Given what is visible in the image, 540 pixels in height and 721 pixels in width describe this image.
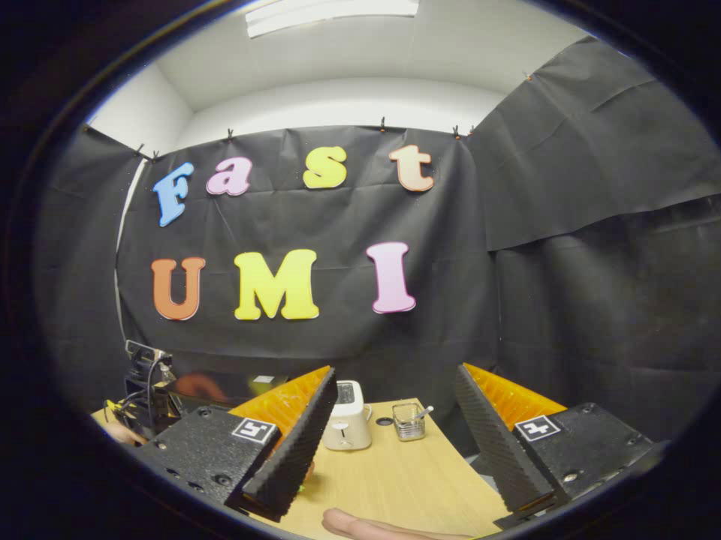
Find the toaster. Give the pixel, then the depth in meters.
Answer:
(348, 423), 0.462 meters

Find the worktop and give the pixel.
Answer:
[399, 472]

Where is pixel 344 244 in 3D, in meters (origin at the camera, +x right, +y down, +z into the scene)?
(-0.064, -0.115, 0.940)

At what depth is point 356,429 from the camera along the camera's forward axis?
470mm

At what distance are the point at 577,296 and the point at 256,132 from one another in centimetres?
153.0

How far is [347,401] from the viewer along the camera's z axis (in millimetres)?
553

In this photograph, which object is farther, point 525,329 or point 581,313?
point 525,329

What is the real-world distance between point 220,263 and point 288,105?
1.058m

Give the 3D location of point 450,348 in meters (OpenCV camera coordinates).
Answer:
(0.363, 0.367, 0.896)

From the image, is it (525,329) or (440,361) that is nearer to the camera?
(525,329)

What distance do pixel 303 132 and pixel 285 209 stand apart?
1.591 ft

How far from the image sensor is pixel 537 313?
0.663 m

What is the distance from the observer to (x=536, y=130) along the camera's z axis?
0.548 m

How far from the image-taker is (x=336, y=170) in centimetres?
97.9

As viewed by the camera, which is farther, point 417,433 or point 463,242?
point 463,242

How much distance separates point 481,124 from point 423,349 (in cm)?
124.7

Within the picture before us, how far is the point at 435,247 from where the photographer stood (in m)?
0.949

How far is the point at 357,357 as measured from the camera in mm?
875

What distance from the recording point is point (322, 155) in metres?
0.983
